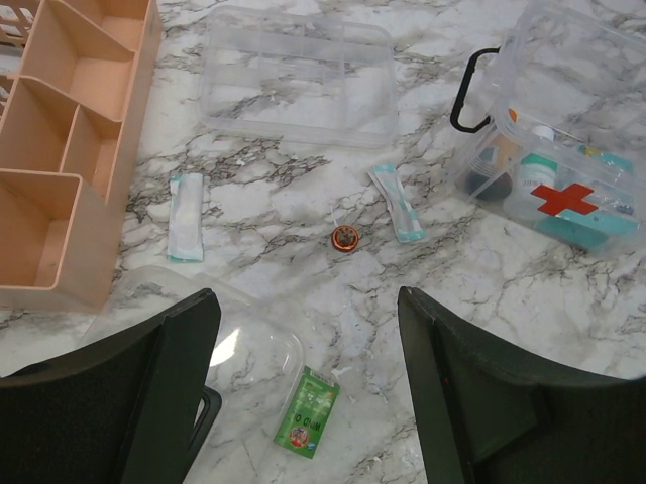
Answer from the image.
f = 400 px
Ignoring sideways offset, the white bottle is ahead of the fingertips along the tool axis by 19 cm.
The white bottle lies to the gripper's right.
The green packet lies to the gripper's left.
